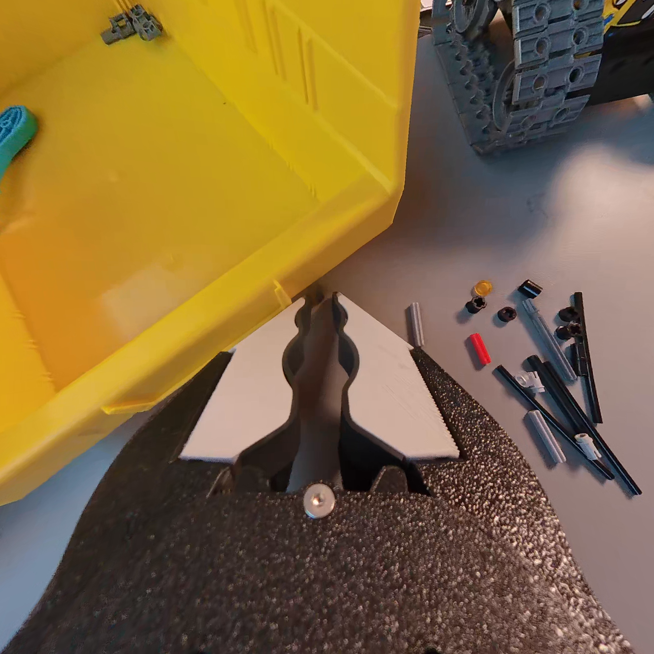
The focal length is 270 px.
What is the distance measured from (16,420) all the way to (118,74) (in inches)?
9.57

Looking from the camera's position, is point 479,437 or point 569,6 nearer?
point 479,437

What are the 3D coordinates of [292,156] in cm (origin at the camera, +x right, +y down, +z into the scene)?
(-2.1, -10.2, 16.5)

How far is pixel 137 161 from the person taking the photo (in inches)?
7.24

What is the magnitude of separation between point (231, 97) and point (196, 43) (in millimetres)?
36

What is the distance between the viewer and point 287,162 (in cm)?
17.4

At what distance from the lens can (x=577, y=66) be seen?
124 millimetres

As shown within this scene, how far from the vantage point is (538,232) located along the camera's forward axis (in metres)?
0.154

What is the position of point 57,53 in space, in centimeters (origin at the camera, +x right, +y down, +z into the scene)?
(-20.4, -20.6, 20.7)

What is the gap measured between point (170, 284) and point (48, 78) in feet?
0.678

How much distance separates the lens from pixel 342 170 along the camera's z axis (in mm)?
130

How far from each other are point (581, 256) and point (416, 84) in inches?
5.96

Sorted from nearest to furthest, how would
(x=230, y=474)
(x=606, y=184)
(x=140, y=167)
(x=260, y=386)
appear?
1. (x=230, y=474)
2. (x=260, y=386)
3. (x=606, y=184)
4. (x=140, y=167)

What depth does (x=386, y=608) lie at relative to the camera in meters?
0.040

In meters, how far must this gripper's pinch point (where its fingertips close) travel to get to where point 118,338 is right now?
0.121

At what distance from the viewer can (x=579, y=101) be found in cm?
13.2

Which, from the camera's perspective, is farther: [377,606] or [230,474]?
[230,474]

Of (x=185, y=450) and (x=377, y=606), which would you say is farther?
(x=185, y=450)

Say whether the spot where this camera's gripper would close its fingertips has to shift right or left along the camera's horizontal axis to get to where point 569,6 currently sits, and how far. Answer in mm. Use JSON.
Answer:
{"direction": "right", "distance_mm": 104}

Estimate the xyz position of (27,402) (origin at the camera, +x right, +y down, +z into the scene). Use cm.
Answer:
(-14.9, 3.7, 13.6)

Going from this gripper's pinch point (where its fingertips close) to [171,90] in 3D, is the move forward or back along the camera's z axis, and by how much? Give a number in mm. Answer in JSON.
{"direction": "forward", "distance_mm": 43}

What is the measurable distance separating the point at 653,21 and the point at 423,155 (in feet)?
0.351

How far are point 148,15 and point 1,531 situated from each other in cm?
34.5

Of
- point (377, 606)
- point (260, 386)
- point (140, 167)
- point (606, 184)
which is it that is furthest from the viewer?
point (140, 167)

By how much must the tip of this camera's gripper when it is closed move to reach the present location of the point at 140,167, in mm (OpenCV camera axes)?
(-124, -92, 30)

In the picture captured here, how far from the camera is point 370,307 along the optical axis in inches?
5.98

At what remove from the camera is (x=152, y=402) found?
11.9 cm
